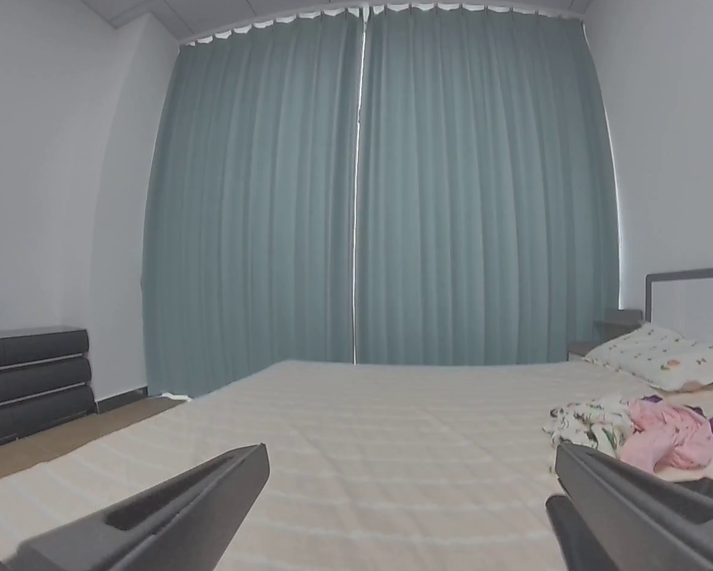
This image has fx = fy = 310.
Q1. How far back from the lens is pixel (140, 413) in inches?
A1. 71.3 inches

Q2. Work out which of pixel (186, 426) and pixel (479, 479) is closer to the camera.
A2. Pixel (479, 479)

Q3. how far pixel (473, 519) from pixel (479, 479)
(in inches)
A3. 4.4 inches

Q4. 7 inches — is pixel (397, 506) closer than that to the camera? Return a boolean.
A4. False

